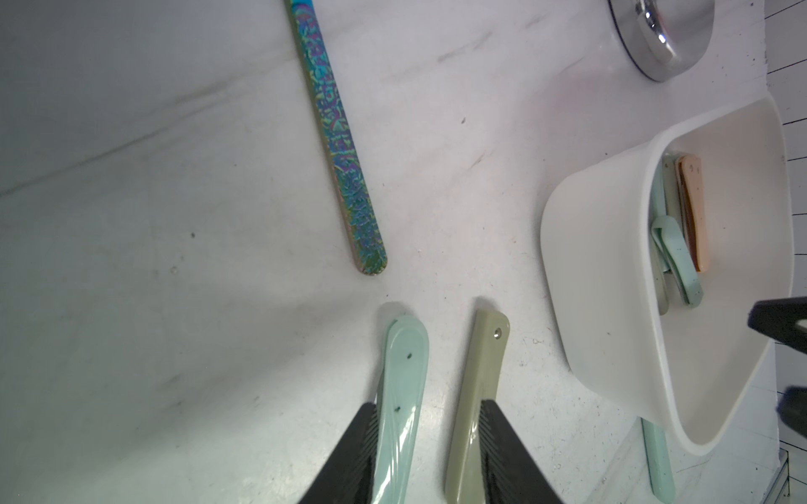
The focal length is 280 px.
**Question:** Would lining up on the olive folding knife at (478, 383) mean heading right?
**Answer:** yep

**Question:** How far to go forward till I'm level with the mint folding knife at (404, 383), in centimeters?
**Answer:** 3.1

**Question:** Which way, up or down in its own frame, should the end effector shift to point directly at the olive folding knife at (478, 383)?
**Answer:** down

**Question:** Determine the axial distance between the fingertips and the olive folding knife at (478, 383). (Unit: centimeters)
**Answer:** 3.9

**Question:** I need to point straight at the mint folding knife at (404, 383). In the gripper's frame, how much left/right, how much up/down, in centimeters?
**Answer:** 0.6 left, 2.3 down

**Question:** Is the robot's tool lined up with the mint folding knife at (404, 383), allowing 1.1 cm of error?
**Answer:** nope

